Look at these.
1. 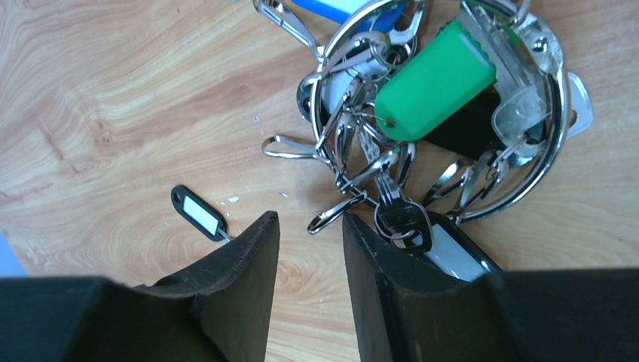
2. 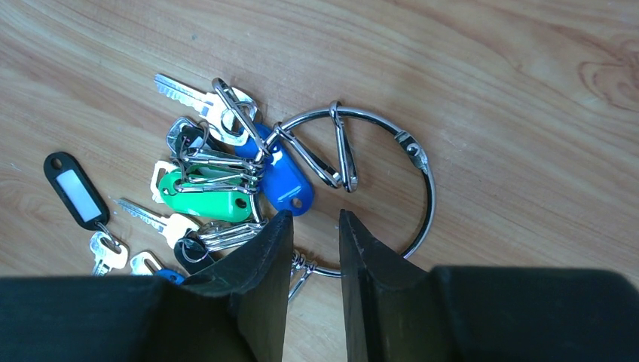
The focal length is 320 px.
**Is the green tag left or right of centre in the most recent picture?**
Left.

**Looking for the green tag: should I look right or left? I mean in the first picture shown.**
Right.

